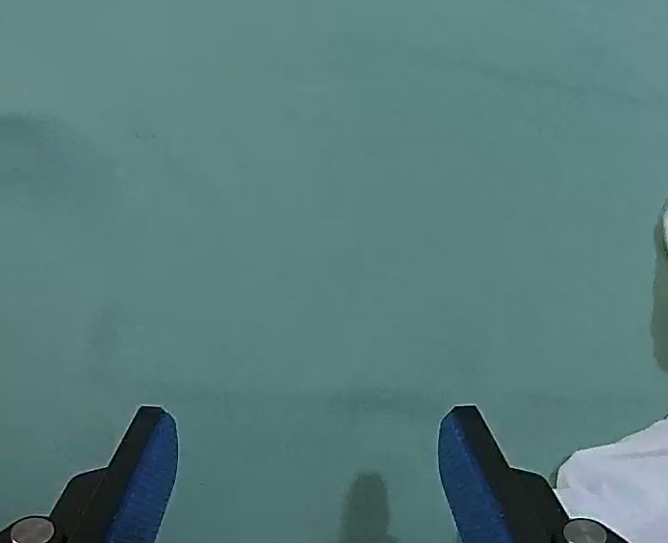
Pixel (92, 378) and pixel (33, 140): which is further from the camera? Answer in a sentence.
Of the pair pixel (92, 378) and pixel (33, 140), the one farther out is pixel (33, 140).
Pixel (96, 85) and pixel (440, 497): which is further from the camera? Answer in a sentence.
Of the pair pixel (96, 85) and pixel (440, 497), the one farther out is pixel (96, 85).
Pixel (503, 37) and pixel (69, 296): which is further from the camera? Answer in a sentence.
Of the pair pixel (503, 37) and pixel (69, 296), the one farther out is pixel (503, 37).
In this picture, how far from the camera is pixel (524, 386)? Use inches. Answer in a sentence.
As far as I can tell, pixel (524, 386) is 6.9 in from the camera.
